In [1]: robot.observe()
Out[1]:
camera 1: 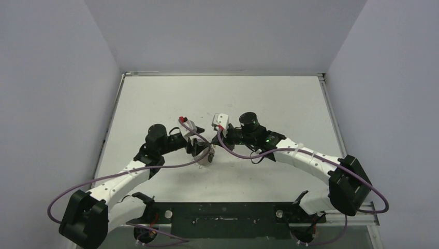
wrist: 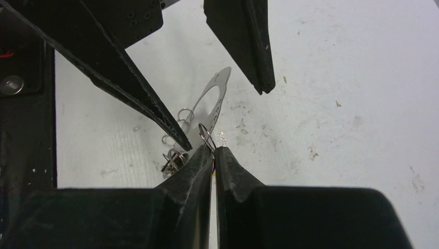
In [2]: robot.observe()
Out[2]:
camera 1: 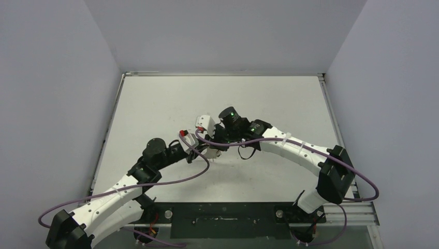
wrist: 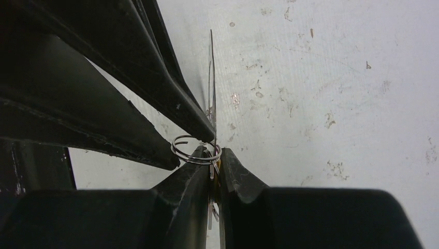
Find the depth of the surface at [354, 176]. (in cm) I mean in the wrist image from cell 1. The camera is separated from the surface at [354, 176] by 32.2 cm.
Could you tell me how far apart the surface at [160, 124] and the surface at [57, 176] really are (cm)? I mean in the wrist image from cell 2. In the real scene, the surface at [160, 124] and the surface at [57, 176] are separated by 15.0 cm, point to point.
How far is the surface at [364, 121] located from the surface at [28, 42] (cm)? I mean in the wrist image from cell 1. The surface at [364, 121] and the surface at [28, 42] are 52.9 cm apart.
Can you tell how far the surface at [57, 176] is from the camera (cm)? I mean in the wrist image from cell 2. As far as I can tell, the surface at [57, 176] is 28.7 cm from the camera.
